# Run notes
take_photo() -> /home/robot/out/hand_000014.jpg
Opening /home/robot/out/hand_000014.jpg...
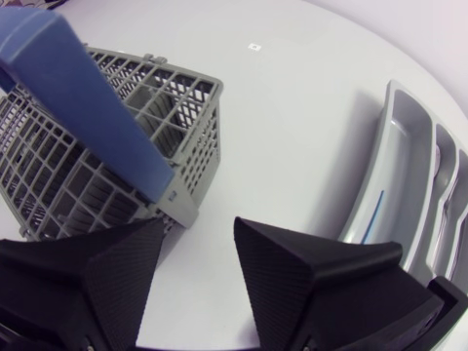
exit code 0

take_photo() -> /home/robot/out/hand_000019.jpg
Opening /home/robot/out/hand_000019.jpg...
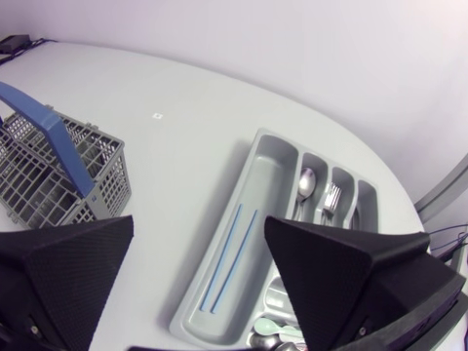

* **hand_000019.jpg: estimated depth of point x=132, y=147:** 14.7 in
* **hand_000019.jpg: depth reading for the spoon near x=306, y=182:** 15.6 in
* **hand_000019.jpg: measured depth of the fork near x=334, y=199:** 16.0 in
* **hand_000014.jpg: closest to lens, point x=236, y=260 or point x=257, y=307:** Point x=257, y=307
